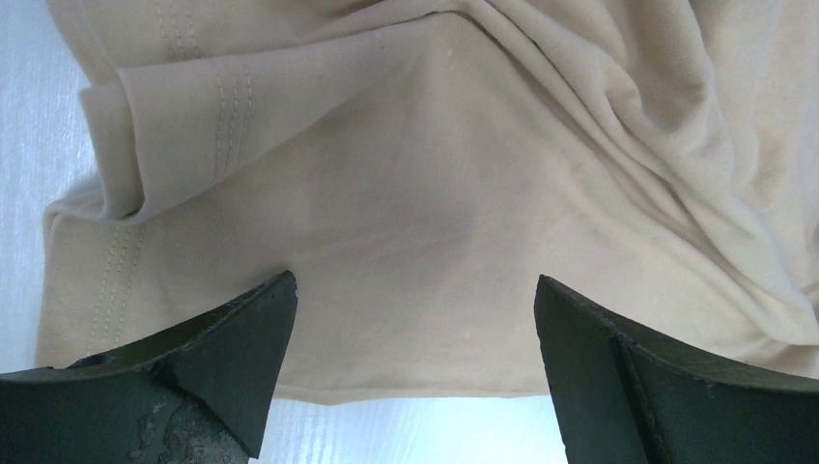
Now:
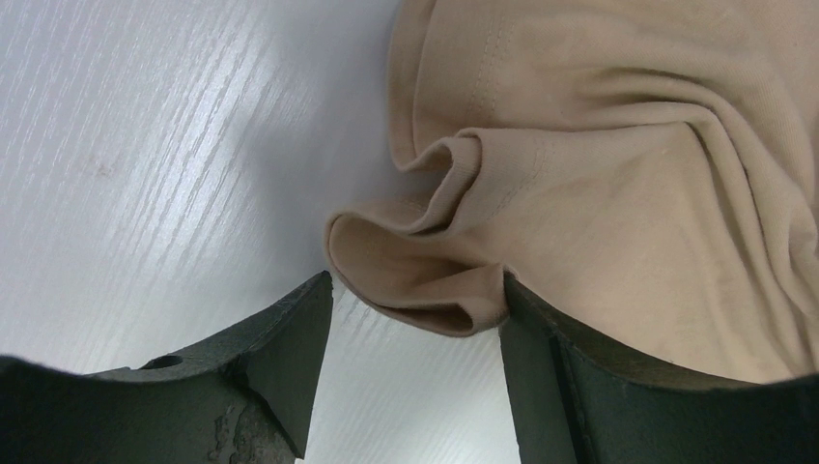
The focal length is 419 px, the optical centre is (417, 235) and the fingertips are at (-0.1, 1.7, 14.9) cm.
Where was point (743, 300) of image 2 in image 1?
[601, 181]
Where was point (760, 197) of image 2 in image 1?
[560, 67]
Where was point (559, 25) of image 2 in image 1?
out of view
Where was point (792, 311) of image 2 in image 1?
[654, 177]
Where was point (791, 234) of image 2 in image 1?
[610, 97]
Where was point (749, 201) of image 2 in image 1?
[555, 75]
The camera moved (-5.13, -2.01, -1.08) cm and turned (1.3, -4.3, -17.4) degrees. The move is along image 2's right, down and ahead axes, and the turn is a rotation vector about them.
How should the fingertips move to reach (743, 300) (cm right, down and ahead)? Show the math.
Same point in image 1: (601, 181)
Lens distortion: small
Corrected for the turn = (601, 181) rotated by (-1.3, 4.3, 17.4) degrees = (646, 253)
Parallax in x = 646 - 743 = -97 px
Pixels from centre = 646 - 417 = 229 px
Depth = (focal length * move right - pixels from centre * move ahead) / parallax = (419 * (-5.13) - 229 * (-1.08)) / (-97) = (-2149.47 - (-247.32)) / (-97) = -1902.15 / (-97) = 19.6 cm
Right of the camera ≈ 15.5 cm
Down from the camera ≈ 3.1 cm
From the fingertips = (right, down, depth) - fingertips = (15.5, 3.1, 19.6) - (-0.1, 1.7, 14.9) = (15.6, 1.4, 4.7) cm
Between the fingers? no
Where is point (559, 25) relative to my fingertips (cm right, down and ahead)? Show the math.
Same point in image 1: out of view, so can't triangulate
Estimated depth ≈ 12.9 cm
Right of the camera = (x - centre x) * depth / focal length = (559 - 417) * 12.9 / 419 = 4.4 cm
Down from the camera = (y - centre y) * depth / focal length = (25 - 235) * 12.9 / 419 = -6.5 cm
From the fingertips = (right, down, depth) - fingertips = (4.4, -6.5, 12.9) - (-0.1, 1.7, 14.9) = (4.5, -8.2, -2.0) cm
Between the fingers? no
